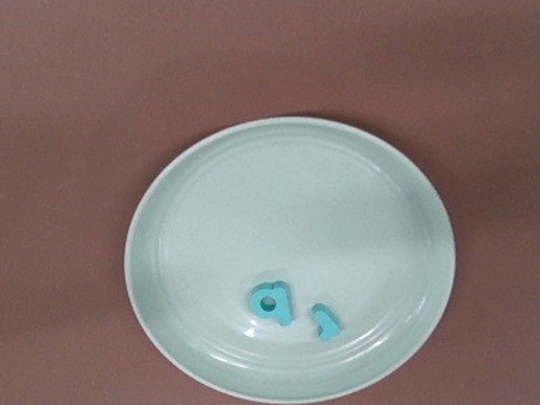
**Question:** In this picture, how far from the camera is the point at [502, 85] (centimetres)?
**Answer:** 30.3

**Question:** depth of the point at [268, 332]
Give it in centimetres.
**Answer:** 36.8

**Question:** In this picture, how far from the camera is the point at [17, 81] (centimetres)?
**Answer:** 31.0

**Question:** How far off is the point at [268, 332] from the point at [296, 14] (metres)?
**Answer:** 0.203

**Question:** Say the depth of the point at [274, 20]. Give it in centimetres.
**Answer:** 29.4

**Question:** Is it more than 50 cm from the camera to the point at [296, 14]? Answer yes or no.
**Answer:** No.

